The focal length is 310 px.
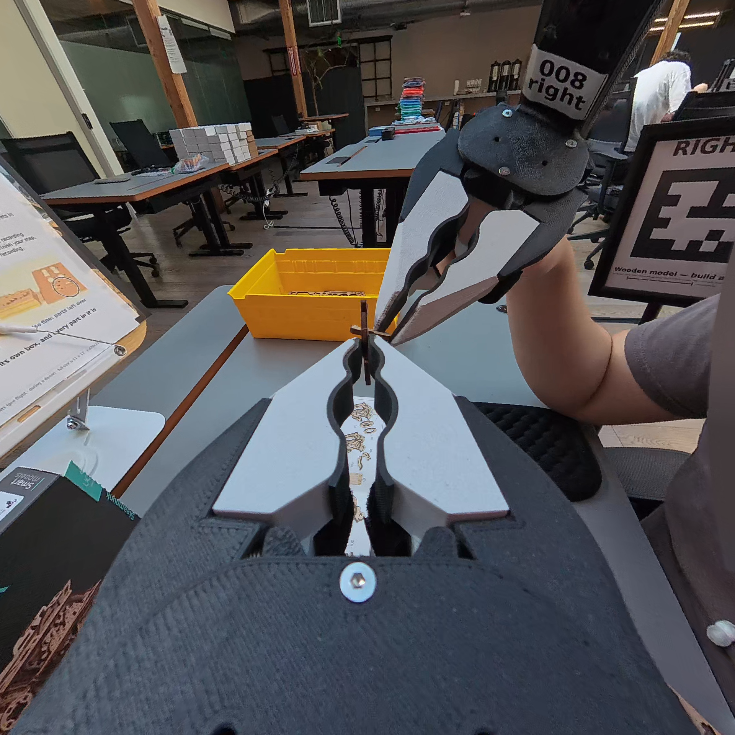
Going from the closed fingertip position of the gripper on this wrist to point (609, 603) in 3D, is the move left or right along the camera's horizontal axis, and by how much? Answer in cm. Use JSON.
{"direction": "right", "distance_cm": 4.0}

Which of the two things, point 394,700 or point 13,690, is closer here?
point 394,700

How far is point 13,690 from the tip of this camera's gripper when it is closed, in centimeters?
30.2

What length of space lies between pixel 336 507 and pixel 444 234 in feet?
0.522

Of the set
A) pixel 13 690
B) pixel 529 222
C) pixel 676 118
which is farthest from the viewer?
pixel 676 118

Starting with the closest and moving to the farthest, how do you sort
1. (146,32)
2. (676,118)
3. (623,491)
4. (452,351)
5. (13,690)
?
(13,690) → (623,491) → (452,351) → (676,118) → (146,32)

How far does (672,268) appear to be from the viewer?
0.595 m

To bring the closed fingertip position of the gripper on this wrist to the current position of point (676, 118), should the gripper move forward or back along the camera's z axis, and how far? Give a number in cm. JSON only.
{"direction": "forward", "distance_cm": 155.2}

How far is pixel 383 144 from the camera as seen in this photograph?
2.314 metres

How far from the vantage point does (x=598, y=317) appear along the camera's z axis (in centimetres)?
188.3

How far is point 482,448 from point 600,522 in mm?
351

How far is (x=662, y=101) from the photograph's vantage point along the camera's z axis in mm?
2214

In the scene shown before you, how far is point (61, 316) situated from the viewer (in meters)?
0.326

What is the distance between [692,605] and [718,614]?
0.103 feet

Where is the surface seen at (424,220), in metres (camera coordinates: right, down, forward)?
(0.031, -0.081, 0.169)

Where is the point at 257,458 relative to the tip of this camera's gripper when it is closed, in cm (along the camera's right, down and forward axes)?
(-2.7, 3.7, -7.6)

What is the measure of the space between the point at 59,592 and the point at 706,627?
0.494 metres

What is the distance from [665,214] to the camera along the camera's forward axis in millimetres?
557

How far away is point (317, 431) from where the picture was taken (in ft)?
0.276

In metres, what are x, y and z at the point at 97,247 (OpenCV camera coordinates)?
(-3.009, -1.339, 3.431)

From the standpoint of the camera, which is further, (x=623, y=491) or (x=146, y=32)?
(x=146, y=32)

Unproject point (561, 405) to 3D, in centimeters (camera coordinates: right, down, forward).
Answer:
(24.1, 4.8, 38.4)

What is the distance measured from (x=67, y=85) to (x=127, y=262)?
11.166 ft

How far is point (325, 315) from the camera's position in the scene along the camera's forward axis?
0.540 metres

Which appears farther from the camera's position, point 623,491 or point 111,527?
point 623,491

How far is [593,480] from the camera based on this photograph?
1.104 ft

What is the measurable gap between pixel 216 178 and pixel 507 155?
3.068m
